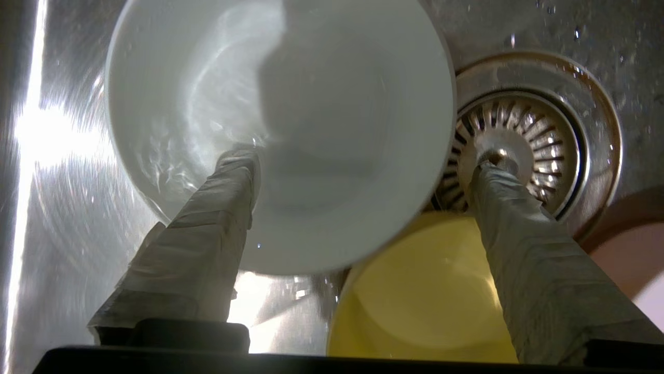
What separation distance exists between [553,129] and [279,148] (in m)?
0.147

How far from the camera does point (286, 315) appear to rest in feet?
0.610

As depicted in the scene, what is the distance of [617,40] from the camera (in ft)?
0.551

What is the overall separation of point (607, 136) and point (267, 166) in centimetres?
18.2

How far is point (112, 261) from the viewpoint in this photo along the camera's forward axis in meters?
0.178

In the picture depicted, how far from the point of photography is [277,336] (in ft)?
0.616

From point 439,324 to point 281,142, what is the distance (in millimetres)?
132

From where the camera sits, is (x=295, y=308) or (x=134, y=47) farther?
(x=295, y=308)

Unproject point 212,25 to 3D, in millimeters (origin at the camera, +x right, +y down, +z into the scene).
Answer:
(-55, -73, 151)

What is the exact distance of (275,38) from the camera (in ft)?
0.510

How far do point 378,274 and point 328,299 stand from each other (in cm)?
3.2

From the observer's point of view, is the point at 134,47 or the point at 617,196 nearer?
the point at 134,47

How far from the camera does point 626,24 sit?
0.166 metres

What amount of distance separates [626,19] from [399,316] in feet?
0.625

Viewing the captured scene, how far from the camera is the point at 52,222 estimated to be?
0.568 feet

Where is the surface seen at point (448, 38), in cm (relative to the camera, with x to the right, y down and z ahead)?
(5.8, -7.4, 16.6)

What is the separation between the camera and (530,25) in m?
0.165

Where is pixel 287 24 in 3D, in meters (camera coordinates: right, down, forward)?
(-0.021, -0.076, 0.155)

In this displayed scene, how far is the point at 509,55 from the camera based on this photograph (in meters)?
0.168

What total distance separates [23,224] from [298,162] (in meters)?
0.147
